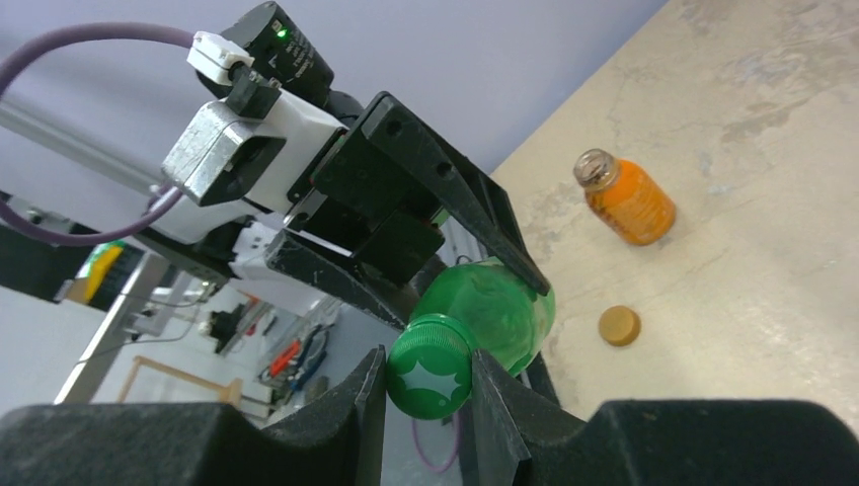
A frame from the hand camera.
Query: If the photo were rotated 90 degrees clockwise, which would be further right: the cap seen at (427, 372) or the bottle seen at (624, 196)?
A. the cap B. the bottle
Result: B. the bottle
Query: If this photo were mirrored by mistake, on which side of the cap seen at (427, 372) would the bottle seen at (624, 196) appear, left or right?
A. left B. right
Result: A. left
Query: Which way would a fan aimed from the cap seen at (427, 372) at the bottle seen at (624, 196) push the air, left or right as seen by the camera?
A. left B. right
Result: B. right
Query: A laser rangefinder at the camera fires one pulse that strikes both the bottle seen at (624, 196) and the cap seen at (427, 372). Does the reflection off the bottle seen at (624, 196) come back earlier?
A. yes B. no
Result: B. no
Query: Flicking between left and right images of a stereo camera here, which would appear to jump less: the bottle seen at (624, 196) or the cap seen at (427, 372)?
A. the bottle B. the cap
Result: A. the bottle
